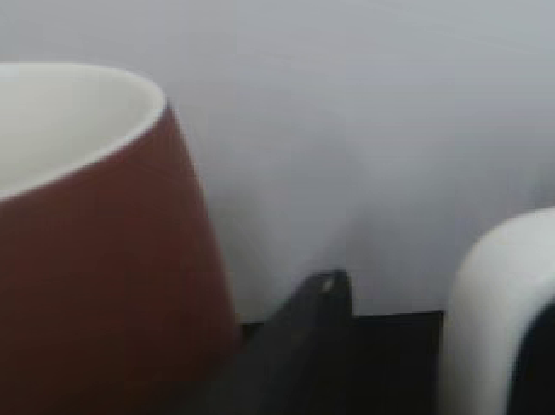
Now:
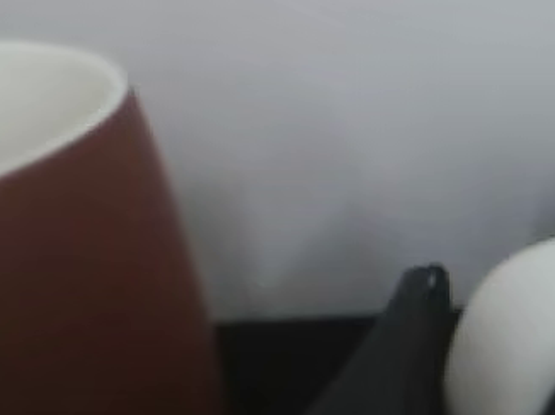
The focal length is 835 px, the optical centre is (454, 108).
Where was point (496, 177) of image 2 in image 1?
[496, 173]
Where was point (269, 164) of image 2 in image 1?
[290, 166]
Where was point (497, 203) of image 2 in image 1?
[498, 197]
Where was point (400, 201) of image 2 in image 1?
[409, 197]
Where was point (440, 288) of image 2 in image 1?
on the gripper
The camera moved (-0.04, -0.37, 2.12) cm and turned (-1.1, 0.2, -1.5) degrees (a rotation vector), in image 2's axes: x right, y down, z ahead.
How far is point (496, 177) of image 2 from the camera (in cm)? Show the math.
In image 1: (496, 173)
Lens distortion: small
Without the rotation = (496, 173) rotated by (1.1, -0.2, 1.5) degrees = (492, 158)
Shift in y = 158 − 177 = -19 px
Pixels from centre = 158 − 108 = 50 px
Depth = (focal length × move down − pixels from centre × move ahead) ÷ shift = (835 × (-0.37) − 50 × 2.12) ÷ (-19) = (-308.95 − 106) ÷ (-19) = -414.95 ÷ (-19) = 21.8 cm
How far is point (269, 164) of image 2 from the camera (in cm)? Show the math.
In image 1: (290, 166)
Lens distortion: small
Without the rotation = (290, 166) rotated by (1.1, -0.2, 1.5) degrees = (286, 146)
Shift in y = 146 − 164 = -18 px
Pixels from centre = 146 − 108 = 38 px
Depth = (focal length × move down − pixels from centre × move ahead) ÷ shift = (835 × (-0.37) − 38 × 2.12) ÷ (-18) = (-308.95 − 80.56) ÷ (-18) = -389.51 ÷ (-18) = 21.6 cm
